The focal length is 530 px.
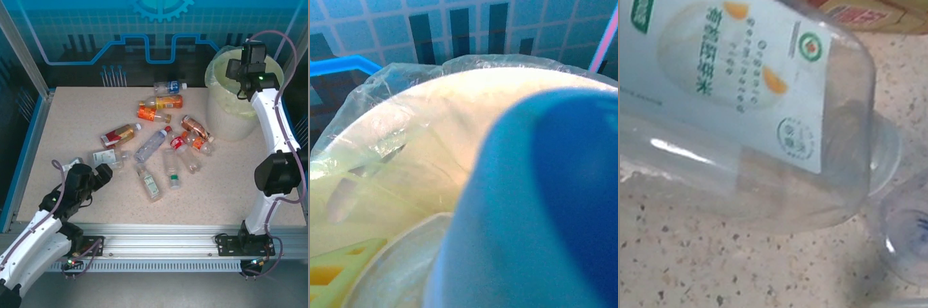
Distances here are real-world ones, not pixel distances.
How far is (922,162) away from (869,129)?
0.379 ft

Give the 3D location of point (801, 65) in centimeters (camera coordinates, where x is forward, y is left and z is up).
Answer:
(20.3, -1.0, 3.3)

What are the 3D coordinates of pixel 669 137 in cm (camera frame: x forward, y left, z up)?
(16.0, 3.2, 0.5)

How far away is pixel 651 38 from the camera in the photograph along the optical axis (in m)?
0.16

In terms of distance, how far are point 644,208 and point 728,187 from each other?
5.0 cm

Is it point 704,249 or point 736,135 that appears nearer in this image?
point 736,135

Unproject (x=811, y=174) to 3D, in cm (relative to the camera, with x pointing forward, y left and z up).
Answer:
(19.2, -1.3, -0.8)

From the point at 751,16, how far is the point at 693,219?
0.274 ft

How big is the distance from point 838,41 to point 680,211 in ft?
0.30

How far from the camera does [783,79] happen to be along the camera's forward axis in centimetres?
19.7

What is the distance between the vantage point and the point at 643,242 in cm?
20.0

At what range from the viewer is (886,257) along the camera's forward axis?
27.5 centimetres

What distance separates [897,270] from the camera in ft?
0.90

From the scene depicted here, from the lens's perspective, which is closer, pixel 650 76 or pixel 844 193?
pixel 650 76

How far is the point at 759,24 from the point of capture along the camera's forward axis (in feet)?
0.64

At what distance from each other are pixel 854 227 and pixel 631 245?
12.5 cm

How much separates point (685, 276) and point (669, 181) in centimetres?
5.5

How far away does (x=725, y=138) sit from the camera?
0.565 ft

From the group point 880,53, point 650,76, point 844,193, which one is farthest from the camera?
point 880,53

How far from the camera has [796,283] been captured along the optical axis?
0.802 feet

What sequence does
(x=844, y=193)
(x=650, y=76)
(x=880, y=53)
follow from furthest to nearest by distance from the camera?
(x=880, y=53), (x=844, y=193), (x=650, y=76)

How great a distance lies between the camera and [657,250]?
203 mm

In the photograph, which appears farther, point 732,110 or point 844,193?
point 844,193
